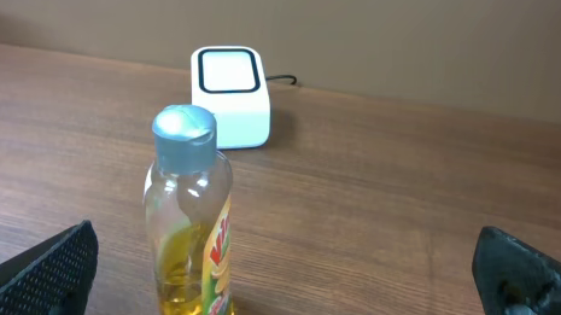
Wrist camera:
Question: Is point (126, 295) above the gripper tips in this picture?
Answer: no

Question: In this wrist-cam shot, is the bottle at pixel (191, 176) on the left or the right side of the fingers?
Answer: left

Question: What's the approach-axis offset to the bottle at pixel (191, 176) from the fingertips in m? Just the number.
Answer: 0.089

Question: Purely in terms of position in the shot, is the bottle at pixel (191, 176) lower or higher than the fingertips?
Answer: higher

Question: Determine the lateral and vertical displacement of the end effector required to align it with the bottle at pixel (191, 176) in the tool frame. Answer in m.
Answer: 0.047 to the left; 0.044 down

